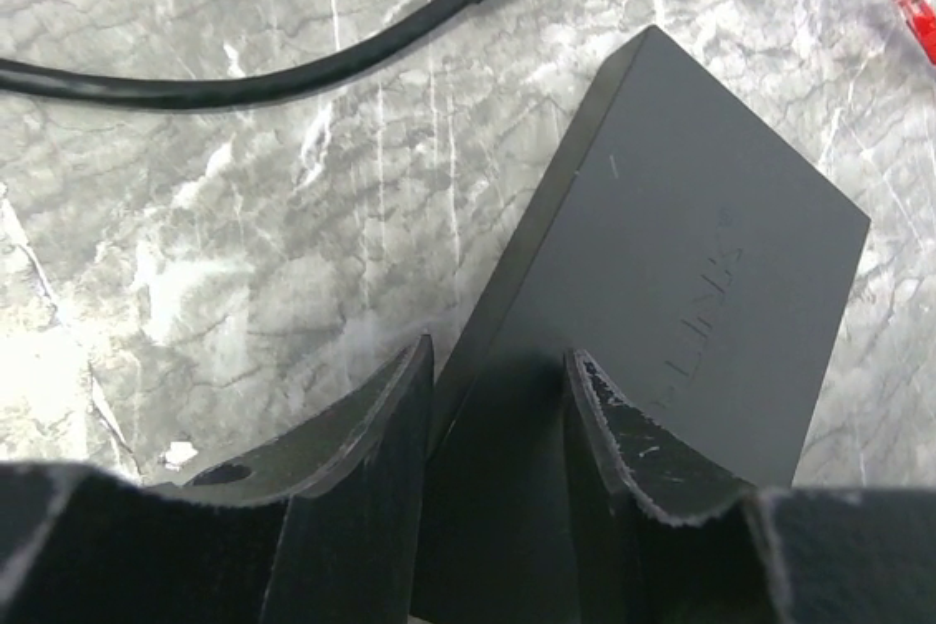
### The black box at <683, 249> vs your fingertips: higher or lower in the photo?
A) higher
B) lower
A

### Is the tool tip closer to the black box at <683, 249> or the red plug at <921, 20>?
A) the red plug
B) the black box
B

